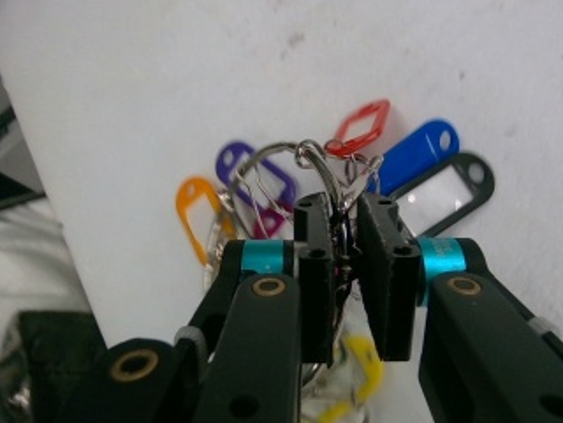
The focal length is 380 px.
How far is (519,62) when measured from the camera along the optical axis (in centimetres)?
14.6

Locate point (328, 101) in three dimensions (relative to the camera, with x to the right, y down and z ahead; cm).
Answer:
(2.2, -5.0, 17.4)

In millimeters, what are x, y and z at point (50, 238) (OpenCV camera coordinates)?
(-184, 22, 314)

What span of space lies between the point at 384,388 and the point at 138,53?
22.5cm

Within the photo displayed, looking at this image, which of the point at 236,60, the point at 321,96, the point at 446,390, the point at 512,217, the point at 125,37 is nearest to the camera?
the point at 446,390

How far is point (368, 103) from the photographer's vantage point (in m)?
0.17

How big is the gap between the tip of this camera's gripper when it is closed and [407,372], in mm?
60

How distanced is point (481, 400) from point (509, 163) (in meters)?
0.11

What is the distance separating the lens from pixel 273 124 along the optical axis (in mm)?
182

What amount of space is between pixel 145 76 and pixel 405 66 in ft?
0.49

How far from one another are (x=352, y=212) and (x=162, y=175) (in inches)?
4.75

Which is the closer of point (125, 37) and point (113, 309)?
point (113, 309)

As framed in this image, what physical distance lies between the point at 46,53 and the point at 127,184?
0.14 metres

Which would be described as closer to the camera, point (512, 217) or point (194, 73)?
point (512, 217)

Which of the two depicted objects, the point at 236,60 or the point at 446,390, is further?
the point at 236,60

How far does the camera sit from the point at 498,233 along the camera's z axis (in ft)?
0.43

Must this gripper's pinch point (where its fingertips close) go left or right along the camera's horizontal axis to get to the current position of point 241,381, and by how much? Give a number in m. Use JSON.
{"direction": "left", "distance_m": 0.020}

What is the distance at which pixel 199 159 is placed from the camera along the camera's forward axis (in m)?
0.19

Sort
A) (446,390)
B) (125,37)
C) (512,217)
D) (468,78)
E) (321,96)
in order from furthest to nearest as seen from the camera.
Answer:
(125,37)
(321,96)
(468,78)
(512,217)
(446,390)

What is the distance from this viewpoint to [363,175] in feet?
0.50

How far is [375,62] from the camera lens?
0.560 feet

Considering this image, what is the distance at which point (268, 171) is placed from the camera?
17.5 centimetres

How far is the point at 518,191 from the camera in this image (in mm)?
133

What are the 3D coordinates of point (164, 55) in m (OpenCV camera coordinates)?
(-0.068, -0.091, 0.226)

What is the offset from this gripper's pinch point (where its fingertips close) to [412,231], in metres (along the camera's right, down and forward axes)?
(0.035, 0.001, 0.032)

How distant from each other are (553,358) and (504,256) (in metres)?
0.09

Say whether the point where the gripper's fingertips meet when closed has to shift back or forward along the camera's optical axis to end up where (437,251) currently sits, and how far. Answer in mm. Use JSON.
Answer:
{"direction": "back", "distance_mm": 34}
